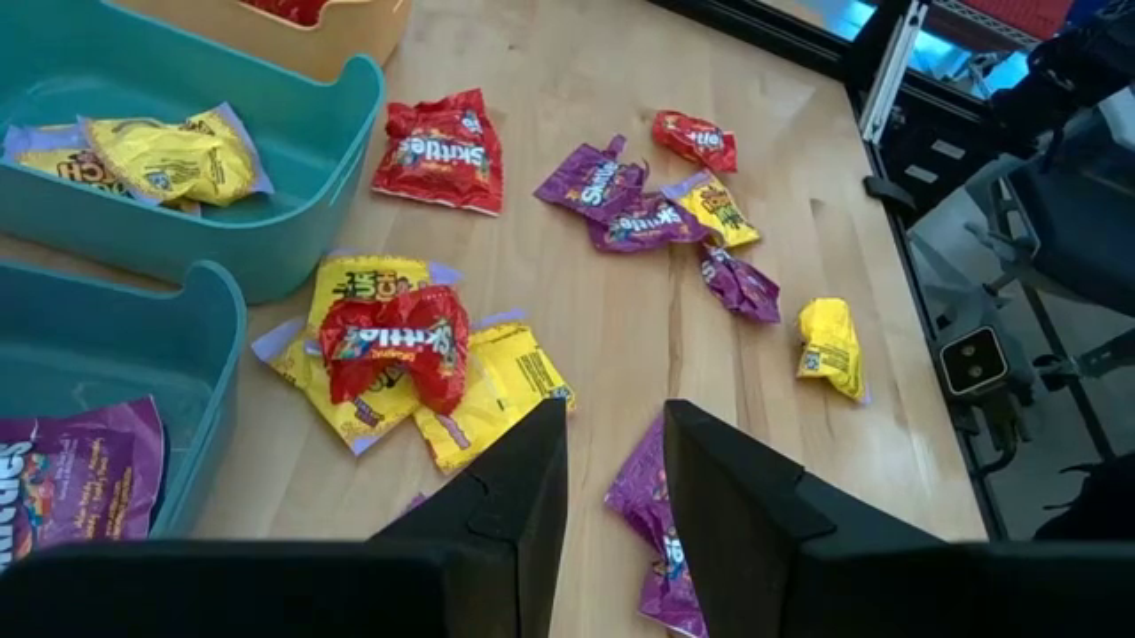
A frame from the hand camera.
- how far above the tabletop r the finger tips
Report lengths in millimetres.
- 186 millimeters.
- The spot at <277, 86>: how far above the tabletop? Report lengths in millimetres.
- 40 millimeters.
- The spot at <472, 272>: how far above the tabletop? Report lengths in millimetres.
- 0 millimeters.
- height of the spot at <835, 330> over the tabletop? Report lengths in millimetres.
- 28 millimeters.
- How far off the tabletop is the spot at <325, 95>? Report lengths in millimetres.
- 47 millimeters.
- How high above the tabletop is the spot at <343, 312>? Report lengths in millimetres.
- 29 millimeters.
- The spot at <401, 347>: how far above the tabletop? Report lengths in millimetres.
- 39 millimeters.
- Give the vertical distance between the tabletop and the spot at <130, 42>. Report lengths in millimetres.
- 36 millimeters.
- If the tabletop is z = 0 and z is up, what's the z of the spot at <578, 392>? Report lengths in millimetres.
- 0 millimeters.
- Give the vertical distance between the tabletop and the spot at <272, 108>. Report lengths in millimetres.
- 25 millimeters.
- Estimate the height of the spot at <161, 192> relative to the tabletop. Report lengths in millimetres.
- 23 millimeters.
